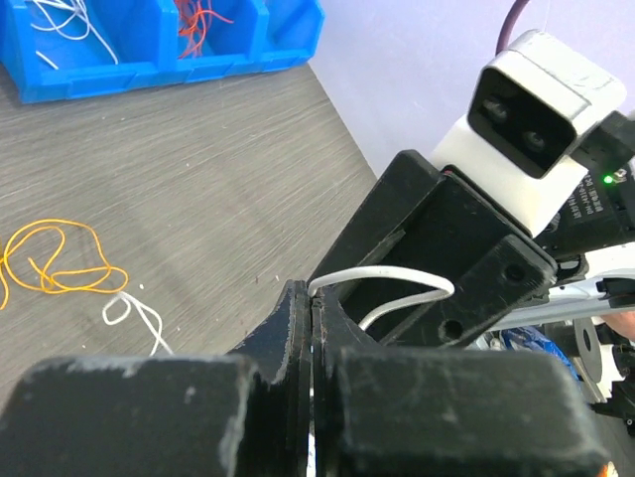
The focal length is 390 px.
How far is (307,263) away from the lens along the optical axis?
597mm

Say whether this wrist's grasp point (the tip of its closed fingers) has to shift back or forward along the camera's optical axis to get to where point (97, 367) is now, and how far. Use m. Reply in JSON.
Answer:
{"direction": "back", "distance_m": 0.116}

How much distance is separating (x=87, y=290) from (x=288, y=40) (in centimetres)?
52.8

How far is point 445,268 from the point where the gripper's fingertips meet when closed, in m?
0.06

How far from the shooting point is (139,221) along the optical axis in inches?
17.43

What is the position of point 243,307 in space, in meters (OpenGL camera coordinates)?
(-0.096, -0.086, -0.499)

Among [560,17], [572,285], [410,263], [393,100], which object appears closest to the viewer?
[410,263]

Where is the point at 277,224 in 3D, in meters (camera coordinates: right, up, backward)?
(-0.061, 0.025, -0.581)

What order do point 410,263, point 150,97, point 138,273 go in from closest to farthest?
point 410,263 → point 138,273 → point 150,97

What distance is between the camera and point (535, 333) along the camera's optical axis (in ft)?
2.77

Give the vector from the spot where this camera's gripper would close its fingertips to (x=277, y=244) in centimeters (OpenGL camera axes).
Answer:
(-5.7, 1.2, -41.9)

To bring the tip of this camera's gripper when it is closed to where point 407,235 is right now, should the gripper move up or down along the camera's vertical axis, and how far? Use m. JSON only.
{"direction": "up", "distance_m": 0.021}

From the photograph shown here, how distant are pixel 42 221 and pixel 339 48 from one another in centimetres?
61.1

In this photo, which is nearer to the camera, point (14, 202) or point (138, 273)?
point (14, 202)

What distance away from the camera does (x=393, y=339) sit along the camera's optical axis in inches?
6.37

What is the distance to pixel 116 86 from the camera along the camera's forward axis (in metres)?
0.44

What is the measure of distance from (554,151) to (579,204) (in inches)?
3.30

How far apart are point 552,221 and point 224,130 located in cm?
46.7

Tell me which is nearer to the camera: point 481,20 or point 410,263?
point 410,263

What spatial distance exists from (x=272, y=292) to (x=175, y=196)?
0.587 ft

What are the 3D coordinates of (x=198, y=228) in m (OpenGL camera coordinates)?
(-0.150, 0.016, -0.490)

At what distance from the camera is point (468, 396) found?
32mm

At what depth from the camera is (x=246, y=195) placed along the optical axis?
1.829ft

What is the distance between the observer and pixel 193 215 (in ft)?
1.61

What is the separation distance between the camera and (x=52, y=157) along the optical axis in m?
0.40

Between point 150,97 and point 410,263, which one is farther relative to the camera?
point 150,97

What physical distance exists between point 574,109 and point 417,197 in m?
0.06
